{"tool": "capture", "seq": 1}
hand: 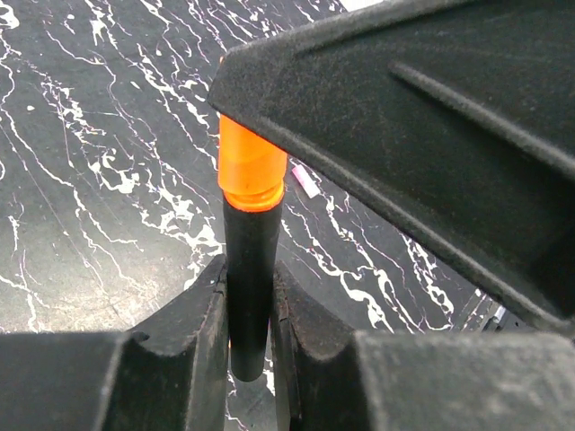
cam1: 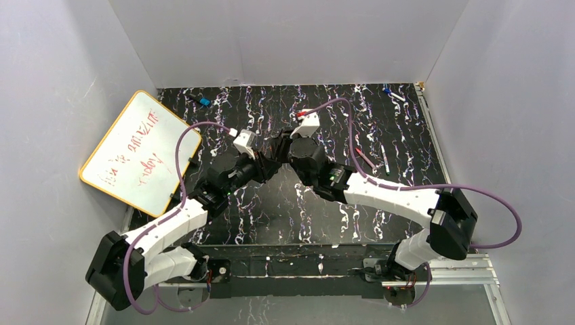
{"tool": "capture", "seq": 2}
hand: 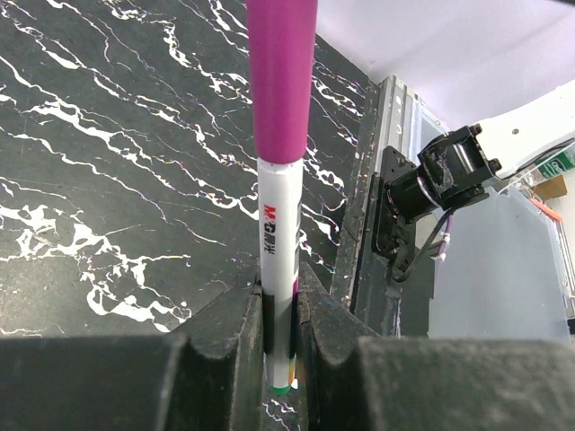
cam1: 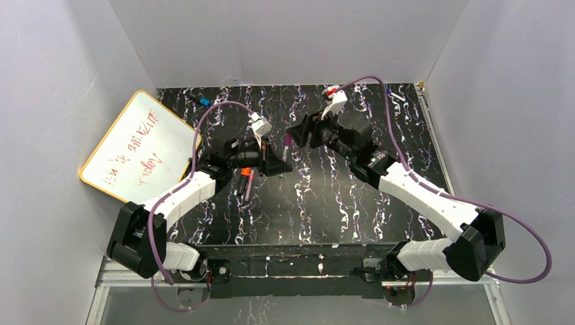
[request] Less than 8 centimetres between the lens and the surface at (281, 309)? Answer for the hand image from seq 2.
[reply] No.
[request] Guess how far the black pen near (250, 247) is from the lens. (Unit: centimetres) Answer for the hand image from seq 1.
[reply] About 10.8 centimetres.
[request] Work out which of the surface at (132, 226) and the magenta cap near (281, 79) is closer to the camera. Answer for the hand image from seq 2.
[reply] The magenta cap near (281, 79).
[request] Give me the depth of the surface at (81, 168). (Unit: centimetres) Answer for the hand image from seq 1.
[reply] About 31.3 centimetres.
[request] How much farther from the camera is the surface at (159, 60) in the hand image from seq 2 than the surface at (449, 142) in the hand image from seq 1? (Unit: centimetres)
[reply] 34.8 centimetres.
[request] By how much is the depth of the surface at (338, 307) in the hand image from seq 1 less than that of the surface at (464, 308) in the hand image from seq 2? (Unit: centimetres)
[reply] 15.8 centimetres.
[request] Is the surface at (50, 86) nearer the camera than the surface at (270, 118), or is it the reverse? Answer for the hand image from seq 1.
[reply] The surface at (270, 118).
